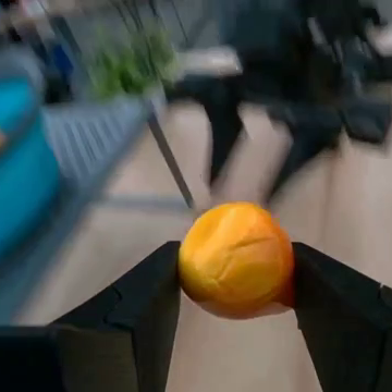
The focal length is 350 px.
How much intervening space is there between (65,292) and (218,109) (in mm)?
280

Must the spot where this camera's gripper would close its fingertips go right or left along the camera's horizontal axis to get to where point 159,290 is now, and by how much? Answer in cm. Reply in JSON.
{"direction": "left", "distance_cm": 2.0}

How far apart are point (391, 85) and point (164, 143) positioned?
0.355 metres

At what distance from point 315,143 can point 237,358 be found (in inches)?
7.60

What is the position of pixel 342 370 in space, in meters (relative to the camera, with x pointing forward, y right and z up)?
(0.072, 0.031, -0.037)

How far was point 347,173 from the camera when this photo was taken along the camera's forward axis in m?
0.415

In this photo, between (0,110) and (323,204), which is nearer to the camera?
(0,110)

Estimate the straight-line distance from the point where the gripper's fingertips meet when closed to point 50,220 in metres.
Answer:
0.195

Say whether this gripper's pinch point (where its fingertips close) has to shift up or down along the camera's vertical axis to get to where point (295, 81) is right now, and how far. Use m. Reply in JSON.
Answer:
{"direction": "up", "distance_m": 0.107}

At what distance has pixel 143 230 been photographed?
1.472 ft

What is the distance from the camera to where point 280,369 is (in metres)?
0.287

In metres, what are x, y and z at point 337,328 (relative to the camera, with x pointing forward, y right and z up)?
(0.074, 0.030, -0.028)

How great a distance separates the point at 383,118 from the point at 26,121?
9.42 inches

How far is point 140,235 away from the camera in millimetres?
444

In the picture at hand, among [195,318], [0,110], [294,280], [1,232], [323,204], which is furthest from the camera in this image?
[323,204]

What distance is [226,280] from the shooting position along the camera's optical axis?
87 mm

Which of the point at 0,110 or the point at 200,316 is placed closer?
the point at 0,110

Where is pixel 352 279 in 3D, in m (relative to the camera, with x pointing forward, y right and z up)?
(0.077, 0.035, -0.018)

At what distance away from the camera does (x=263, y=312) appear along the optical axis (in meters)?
0.094

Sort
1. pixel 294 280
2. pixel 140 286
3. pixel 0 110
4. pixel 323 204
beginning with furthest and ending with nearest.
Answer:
pixel 323 204 > pixel 0 110 > pixel 294 280 > pixel 140 286

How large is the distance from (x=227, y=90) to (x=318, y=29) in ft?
0.268

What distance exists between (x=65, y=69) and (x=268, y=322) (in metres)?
3.345

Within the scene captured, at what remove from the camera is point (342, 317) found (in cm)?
7.2

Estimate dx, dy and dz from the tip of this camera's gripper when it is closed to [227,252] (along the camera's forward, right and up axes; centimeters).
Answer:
(-2.1, -0.5, 0.6)

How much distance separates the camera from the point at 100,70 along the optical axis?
0.562 m

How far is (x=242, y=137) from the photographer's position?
317mm

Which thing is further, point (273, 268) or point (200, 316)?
point (200, 316)
